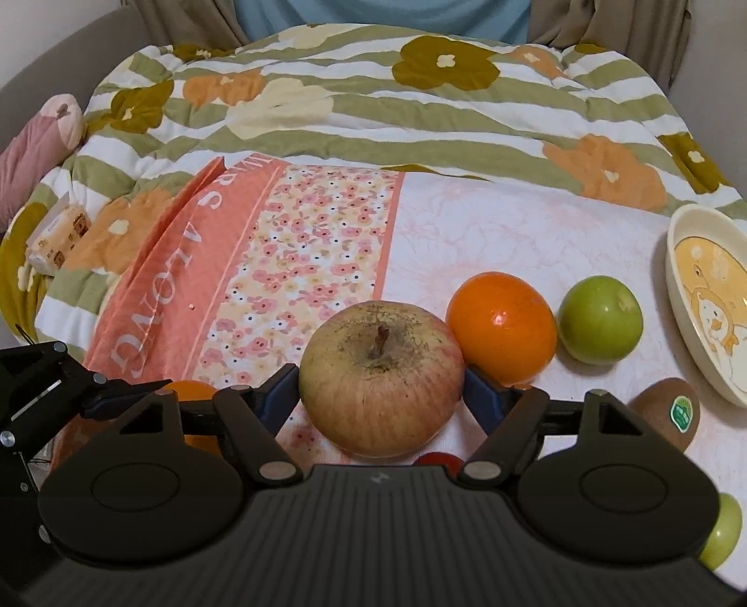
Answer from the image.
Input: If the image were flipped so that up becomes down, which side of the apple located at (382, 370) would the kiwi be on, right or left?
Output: Right
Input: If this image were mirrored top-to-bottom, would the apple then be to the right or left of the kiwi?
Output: Left
